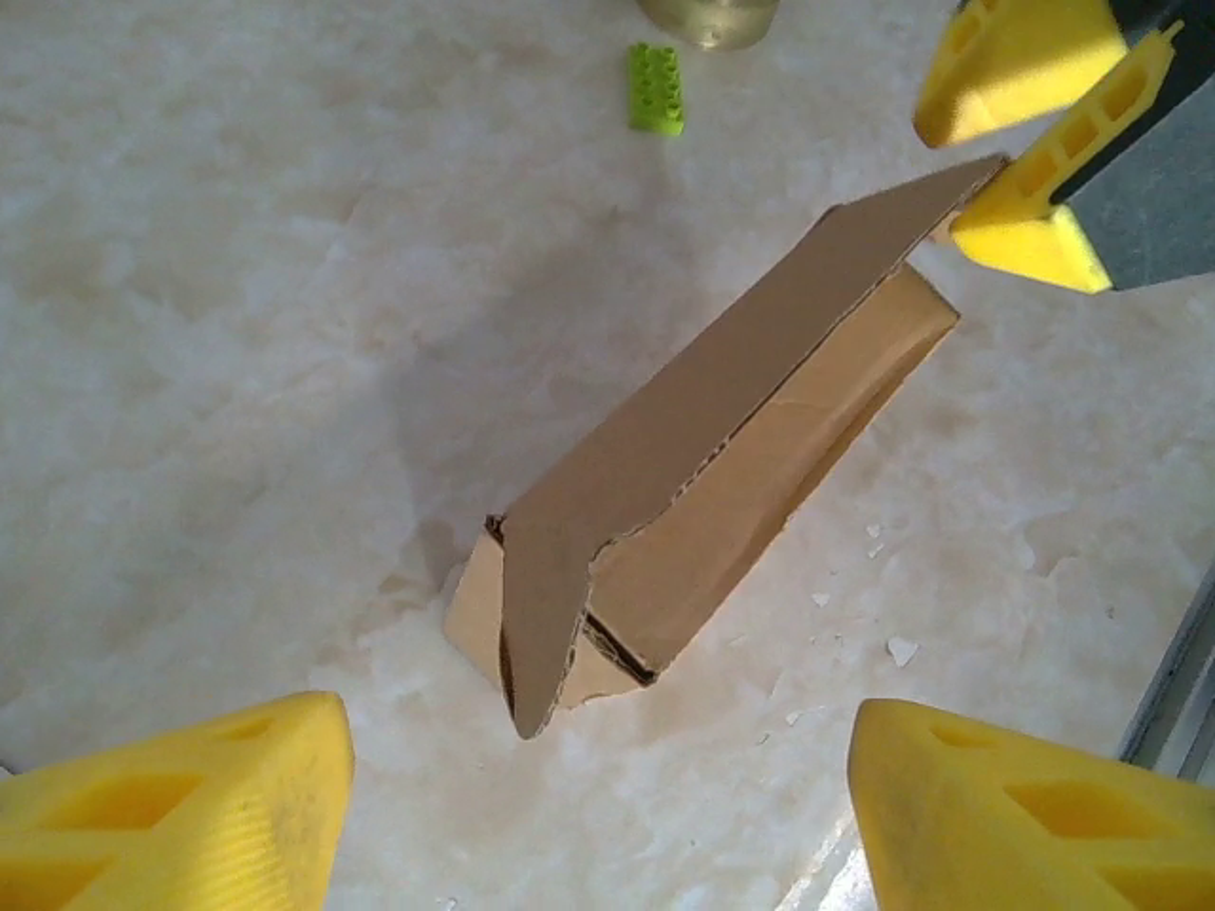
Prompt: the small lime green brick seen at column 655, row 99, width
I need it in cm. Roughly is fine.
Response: 3

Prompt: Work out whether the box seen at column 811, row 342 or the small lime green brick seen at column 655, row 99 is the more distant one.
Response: small lime green brick

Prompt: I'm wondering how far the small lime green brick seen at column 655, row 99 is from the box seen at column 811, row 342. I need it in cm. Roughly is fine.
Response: 33

